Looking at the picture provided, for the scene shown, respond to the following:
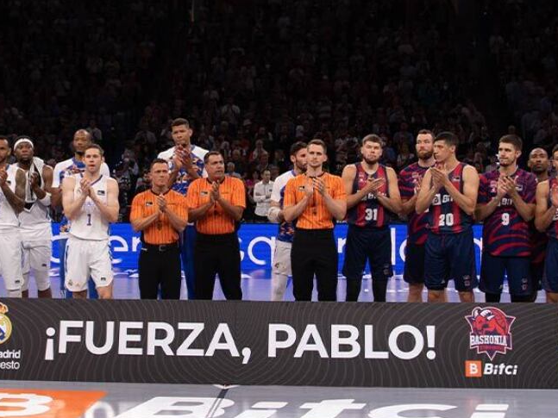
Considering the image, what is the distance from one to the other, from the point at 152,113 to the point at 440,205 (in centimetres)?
1554

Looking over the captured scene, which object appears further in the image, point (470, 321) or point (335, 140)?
point (335, 140)

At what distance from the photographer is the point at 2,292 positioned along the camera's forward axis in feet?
57.1

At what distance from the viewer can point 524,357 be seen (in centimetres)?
959

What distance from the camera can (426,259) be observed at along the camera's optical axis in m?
10.7

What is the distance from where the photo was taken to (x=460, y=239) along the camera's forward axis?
10.6 m

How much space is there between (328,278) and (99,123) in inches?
633

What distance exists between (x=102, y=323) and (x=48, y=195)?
227 centimetres

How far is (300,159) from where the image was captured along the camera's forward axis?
12.7m

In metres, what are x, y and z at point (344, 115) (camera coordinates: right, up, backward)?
(1.44, 2.07, -24.72)

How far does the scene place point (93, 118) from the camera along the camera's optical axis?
84.7 feet

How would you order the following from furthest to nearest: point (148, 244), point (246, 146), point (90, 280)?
point (246, 146), point (90, 280), point (148, 244)

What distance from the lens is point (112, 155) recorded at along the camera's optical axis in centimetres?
2595

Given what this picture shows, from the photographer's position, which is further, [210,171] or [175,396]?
[210,171]

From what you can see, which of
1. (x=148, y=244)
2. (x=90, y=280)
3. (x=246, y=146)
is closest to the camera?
(x=148, y=244)

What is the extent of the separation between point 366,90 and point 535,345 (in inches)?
660

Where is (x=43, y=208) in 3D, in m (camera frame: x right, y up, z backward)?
(-2.46, 0.01, -11.77)

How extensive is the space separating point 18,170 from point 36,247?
86 cm

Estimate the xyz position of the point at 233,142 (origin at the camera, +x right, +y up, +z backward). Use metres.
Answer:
(-0.94, 1.37, -23.24)

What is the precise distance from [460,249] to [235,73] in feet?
55.2

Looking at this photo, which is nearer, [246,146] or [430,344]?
[430,344]

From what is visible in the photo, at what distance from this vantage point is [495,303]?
31.5 ft

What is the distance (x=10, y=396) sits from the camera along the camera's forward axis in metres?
9.31
